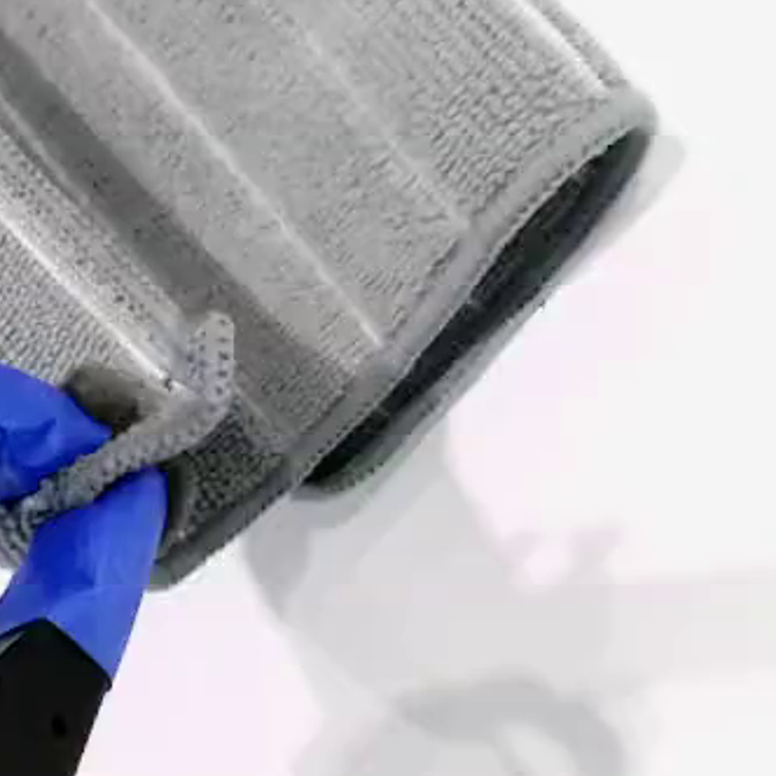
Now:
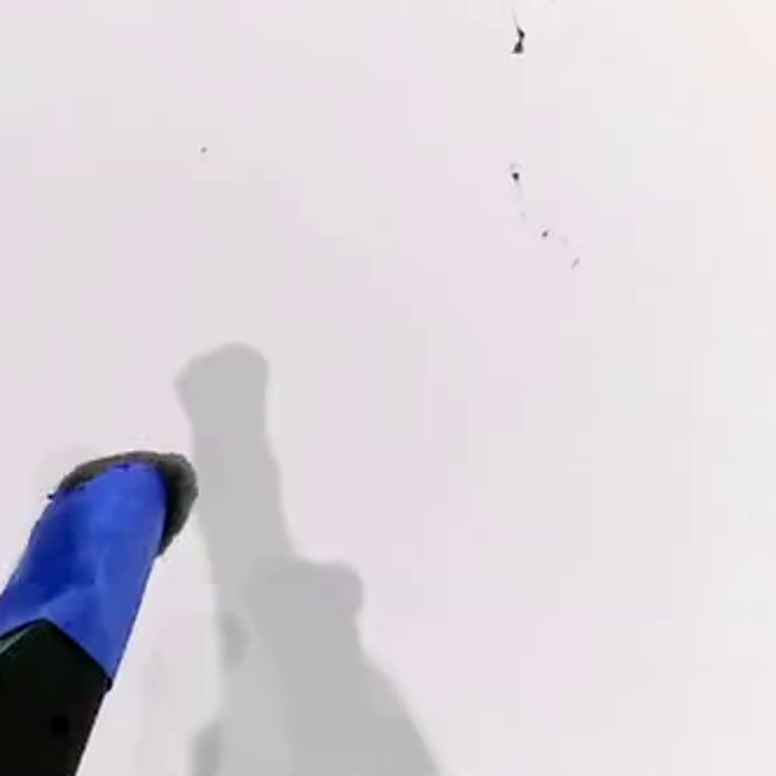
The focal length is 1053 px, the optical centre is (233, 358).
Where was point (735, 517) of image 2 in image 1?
out of view
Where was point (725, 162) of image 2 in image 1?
out of view
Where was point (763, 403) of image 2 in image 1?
out of view
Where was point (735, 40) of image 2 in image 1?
out of view
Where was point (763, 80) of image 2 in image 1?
out of view
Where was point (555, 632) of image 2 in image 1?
out of view
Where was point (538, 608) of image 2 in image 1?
out of view
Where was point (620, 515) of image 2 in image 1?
out of view
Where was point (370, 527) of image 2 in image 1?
out of view
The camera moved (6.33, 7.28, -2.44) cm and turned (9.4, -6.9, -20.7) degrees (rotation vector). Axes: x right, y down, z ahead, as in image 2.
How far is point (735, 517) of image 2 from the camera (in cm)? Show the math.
Same point in image 1: out of view, so can't triangulate
Depth by eye ≈ 13.7 cm
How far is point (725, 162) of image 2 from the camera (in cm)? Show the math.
Same point in image 1: out of view, so can't triangulate
Depth by eye ≈ 14.2 cm
